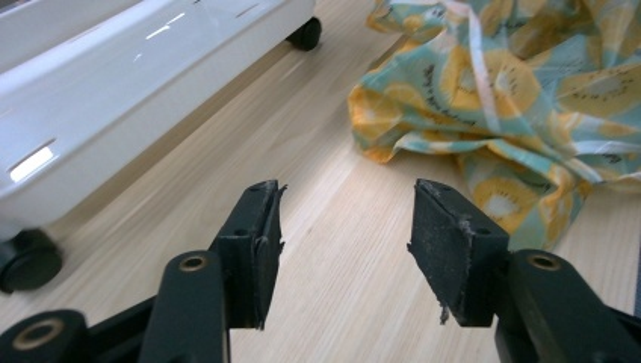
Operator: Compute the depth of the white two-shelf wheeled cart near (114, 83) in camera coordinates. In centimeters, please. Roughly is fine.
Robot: 29 centimeters
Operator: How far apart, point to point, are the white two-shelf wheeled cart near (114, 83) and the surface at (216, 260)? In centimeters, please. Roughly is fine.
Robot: 29 centimeters
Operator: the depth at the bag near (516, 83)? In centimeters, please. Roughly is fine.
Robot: 18 centimeters
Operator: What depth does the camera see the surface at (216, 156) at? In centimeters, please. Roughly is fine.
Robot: 27 centimeters
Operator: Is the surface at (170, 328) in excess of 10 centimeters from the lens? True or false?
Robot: false
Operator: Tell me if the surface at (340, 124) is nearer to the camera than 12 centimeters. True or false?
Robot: false
